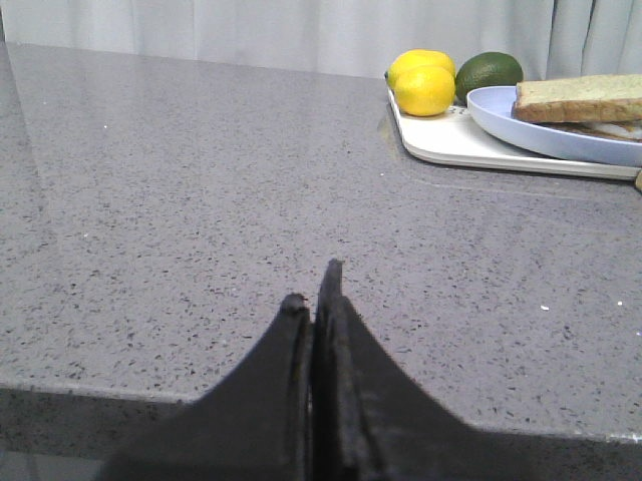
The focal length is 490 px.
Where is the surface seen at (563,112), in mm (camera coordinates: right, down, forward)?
(218, -95, 447)

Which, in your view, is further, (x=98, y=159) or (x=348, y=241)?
(x=98, y=159)

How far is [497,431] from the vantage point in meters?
0.184

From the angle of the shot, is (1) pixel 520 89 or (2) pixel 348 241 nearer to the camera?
(2) pixel 348 241

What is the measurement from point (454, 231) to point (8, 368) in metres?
0.250

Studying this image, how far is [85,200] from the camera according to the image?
32.2cm

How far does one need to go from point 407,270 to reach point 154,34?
0.632 metres

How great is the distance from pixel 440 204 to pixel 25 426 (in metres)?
0.276

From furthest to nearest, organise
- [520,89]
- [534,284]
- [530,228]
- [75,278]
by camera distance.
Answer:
[520,89], [530,228], [534,284], [75,278]

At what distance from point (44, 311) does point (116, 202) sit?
112 millimetres

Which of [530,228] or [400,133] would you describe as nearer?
[530,228]

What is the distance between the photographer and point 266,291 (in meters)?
0.249

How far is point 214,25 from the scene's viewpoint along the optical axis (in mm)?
734

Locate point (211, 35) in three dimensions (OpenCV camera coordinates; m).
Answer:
(-0.166, -0.274, 0.741)

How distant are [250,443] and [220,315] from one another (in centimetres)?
17.5

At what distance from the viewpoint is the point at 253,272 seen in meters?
0.264

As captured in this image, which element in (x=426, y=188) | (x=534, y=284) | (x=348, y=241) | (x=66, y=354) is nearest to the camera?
(x=66, y=354)

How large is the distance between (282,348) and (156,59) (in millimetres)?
742

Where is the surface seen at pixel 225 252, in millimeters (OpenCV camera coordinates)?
(-55, 19, 280)

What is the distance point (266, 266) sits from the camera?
0.885ft

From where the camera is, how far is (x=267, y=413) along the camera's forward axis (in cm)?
6.7

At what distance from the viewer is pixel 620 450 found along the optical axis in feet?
0.610

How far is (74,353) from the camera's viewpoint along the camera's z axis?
0.203 metres
